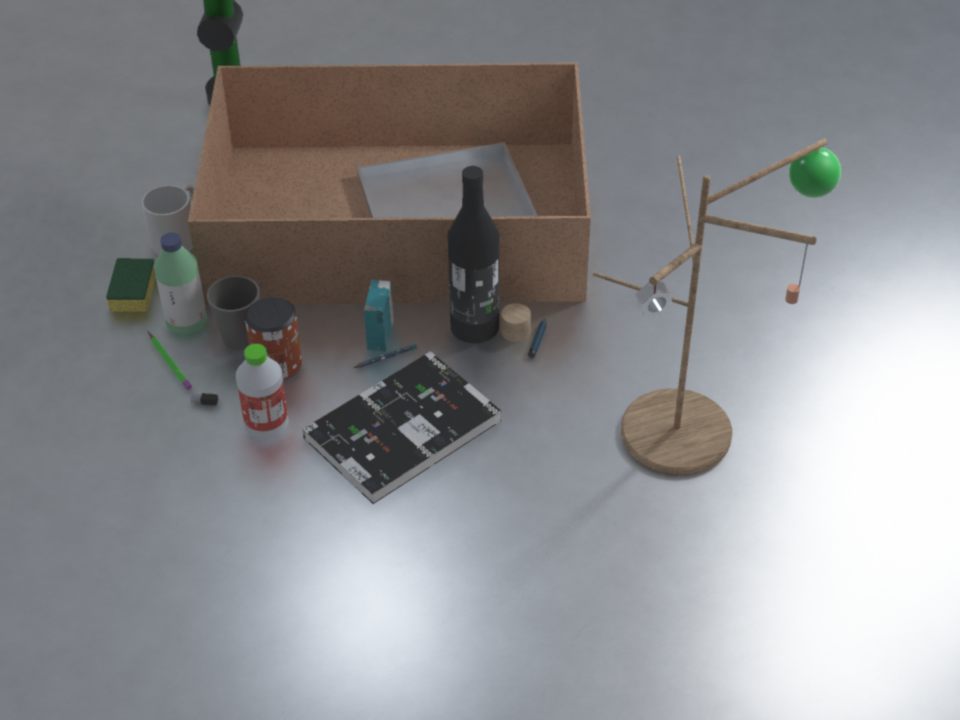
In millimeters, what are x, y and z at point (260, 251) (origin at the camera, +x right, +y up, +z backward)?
(-333, 165, -2376)

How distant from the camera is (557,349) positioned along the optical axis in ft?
7.802

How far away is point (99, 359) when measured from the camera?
2.372 m

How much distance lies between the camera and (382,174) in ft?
8.758

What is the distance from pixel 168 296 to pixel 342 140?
516mm

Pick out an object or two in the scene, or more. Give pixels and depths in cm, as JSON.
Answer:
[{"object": "cup", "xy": [232, 308], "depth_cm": 239.6}, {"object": "box", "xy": [378, 315], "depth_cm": 232.4}]

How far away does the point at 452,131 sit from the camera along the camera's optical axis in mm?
2707

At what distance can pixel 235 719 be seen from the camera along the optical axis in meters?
1.930

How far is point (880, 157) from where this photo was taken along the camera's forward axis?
8.858ft

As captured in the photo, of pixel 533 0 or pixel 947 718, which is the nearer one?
pixel 947 718

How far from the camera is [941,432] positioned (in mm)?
2253

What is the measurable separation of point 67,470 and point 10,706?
0.385 m

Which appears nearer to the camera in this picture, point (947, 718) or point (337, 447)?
point (947, 718)

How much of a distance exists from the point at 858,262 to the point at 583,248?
18.50 inches

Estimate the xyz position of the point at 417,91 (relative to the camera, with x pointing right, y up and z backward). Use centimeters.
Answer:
(-10.6, 45.4, -264.7)

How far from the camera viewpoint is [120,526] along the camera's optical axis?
214.5 cm

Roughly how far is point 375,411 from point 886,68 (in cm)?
125.3
